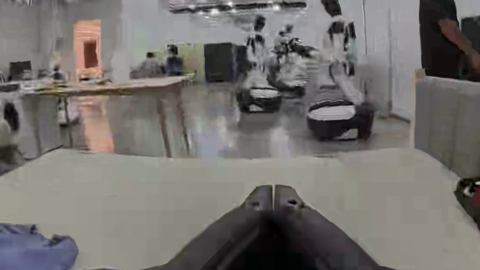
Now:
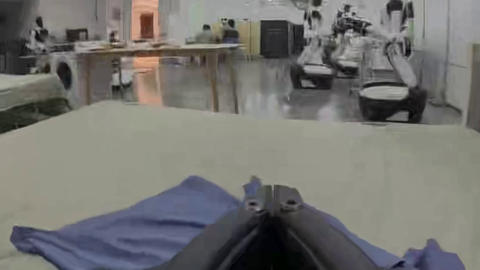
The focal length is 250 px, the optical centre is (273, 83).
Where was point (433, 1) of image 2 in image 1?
[374, 14]
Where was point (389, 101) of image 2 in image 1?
[337, 121]
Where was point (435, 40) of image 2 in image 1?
[378, 52]
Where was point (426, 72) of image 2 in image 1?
[372, 84]
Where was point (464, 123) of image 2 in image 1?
[412, 144]
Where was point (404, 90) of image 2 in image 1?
[351, 108]
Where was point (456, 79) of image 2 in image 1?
[401, 90]
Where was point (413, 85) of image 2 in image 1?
[359, 102]
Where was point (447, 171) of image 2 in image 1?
[399, 200]
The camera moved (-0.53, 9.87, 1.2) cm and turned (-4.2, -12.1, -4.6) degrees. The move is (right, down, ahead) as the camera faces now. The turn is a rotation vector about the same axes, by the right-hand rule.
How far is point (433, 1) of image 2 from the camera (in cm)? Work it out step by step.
Same point in image 1: (374, 14)
Lens distortion: too large to triangulate
Depth by eye ≈ 308.6 cm
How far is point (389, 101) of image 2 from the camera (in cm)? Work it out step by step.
Same point in image 1: (337, 121)
Lens distortion: too large to triangulate
Depth by eye ≈ 225.8 cm
